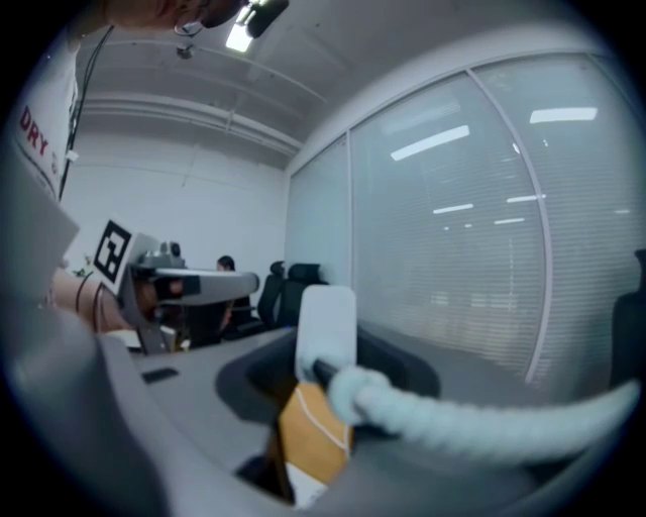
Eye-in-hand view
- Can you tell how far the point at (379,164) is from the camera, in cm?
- 93.9 cm
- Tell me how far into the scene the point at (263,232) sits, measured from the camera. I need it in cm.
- 192.4 cm
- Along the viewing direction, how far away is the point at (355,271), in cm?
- 105.6 cm
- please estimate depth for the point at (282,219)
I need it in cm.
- 206.6 cm
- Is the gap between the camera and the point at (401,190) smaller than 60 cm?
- no
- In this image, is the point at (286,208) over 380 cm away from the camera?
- no
